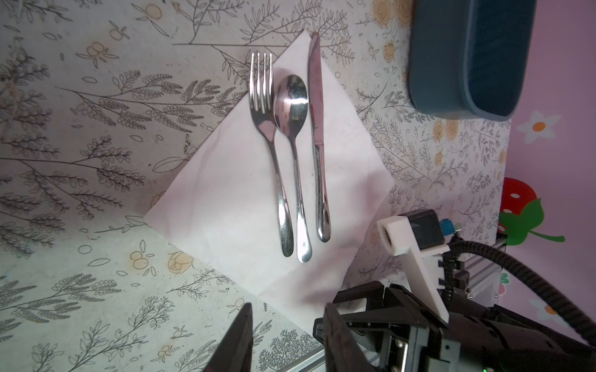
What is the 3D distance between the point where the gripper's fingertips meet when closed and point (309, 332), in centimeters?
17.3

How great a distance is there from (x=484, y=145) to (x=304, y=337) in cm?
45.1

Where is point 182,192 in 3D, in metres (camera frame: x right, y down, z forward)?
(-0.079, -0.002, 0.155)

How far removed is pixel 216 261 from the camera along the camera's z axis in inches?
6.92

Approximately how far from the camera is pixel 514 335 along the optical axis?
0.180 m

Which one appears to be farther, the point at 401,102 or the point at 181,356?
the point at 401,102

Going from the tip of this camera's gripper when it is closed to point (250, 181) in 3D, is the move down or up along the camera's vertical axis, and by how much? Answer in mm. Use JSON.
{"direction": "up", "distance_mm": 62}

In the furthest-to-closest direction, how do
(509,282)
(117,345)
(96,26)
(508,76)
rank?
(509,282), (508,76), (117,345), (96,26)

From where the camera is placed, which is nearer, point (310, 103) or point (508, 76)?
point (310, 103)

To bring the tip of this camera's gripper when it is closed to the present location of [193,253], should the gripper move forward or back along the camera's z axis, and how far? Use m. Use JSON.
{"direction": "forward", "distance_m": 0.072}

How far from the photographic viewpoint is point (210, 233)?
0.558 ft

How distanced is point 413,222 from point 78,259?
254mm

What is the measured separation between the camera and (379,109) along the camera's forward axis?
0.809 feet

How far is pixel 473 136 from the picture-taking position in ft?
1.203

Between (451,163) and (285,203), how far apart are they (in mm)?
314

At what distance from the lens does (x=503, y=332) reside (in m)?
0.183

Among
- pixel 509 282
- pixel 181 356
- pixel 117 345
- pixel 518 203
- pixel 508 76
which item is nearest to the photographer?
pixel 117 345

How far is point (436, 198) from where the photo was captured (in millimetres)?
335

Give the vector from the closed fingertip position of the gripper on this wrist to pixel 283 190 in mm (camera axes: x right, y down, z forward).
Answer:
(-5, -55, 98)

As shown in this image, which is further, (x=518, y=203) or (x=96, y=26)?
(x=518, y=203)

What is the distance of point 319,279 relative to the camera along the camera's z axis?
0.767ft

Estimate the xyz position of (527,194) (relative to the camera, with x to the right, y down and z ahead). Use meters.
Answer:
(0.546, -0.003, 0.476)

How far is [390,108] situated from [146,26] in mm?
246

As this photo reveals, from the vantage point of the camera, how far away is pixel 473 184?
15.43 inches

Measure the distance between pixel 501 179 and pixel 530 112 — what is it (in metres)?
0.149

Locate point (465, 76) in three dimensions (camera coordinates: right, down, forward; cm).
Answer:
(17.1, -10.9, 20.3)

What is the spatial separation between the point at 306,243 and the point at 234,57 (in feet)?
0.550
